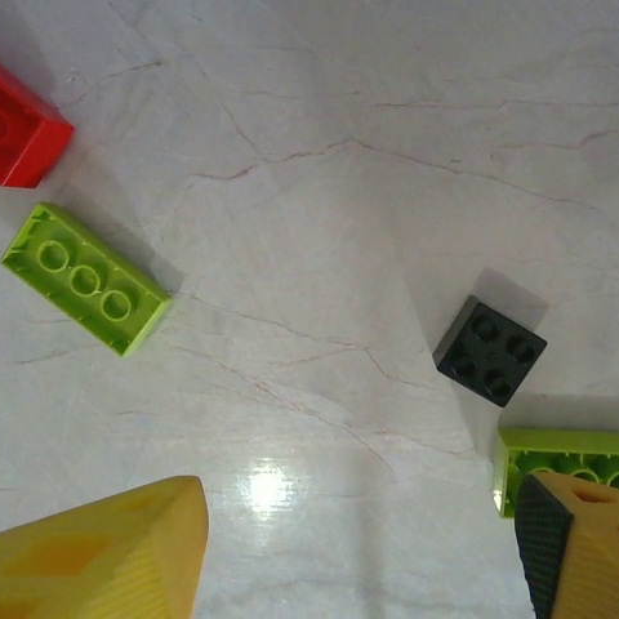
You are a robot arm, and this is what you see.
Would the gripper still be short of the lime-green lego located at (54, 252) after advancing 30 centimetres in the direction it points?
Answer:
No
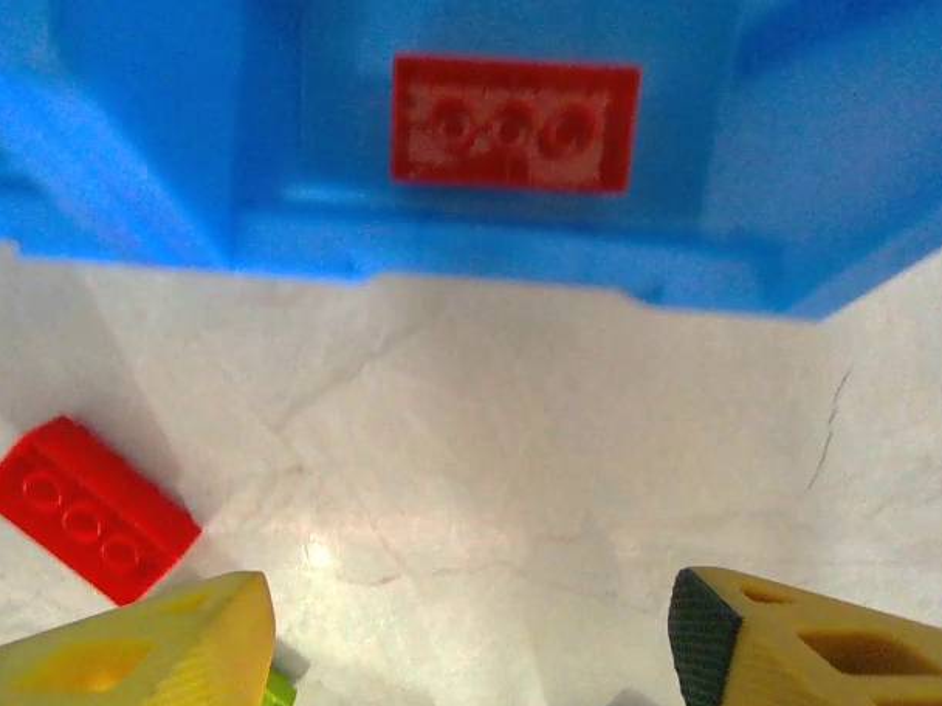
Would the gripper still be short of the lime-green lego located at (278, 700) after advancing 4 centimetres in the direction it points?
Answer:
Yes
